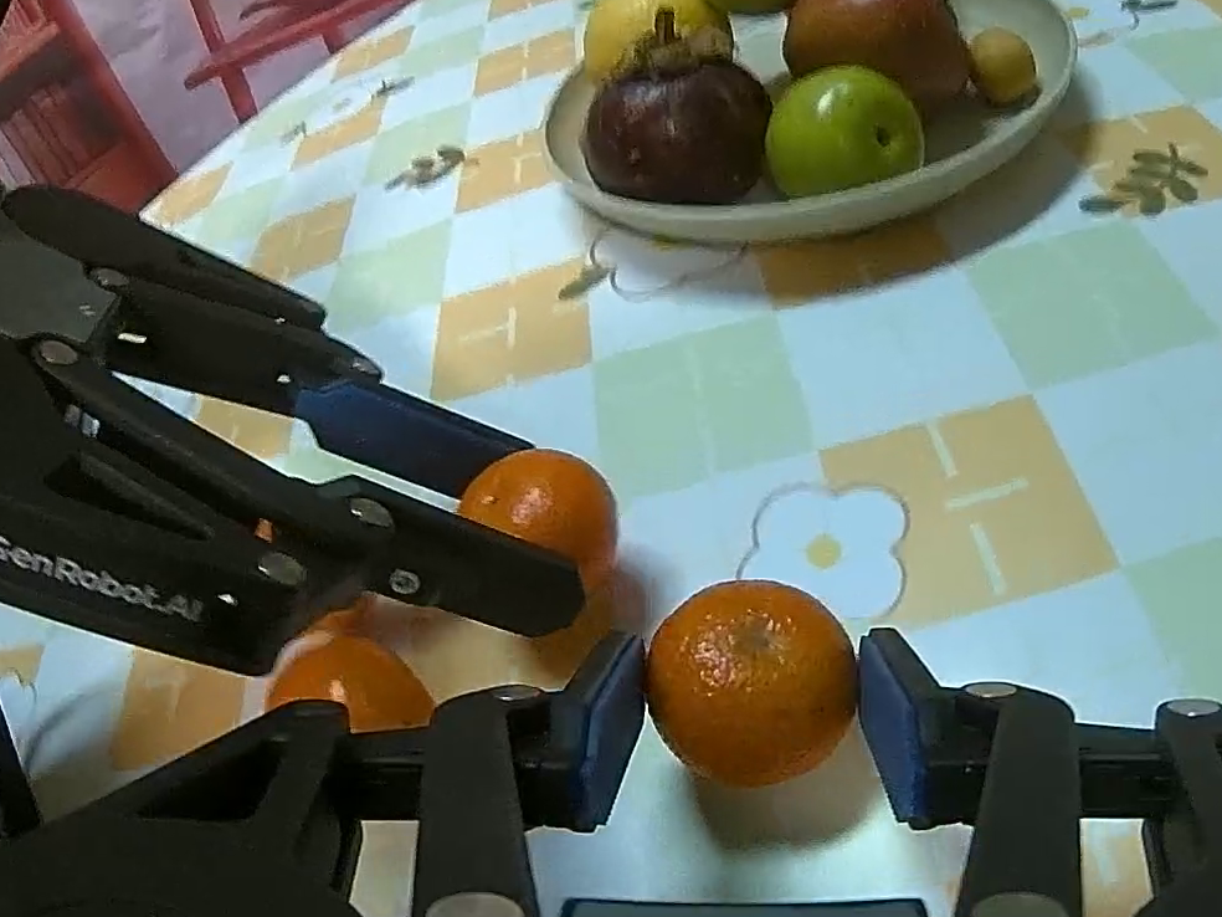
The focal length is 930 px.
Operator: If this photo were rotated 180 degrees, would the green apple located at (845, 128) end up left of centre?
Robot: Yes
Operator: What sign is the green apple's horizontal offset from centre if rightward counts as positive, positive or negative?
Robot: Positive
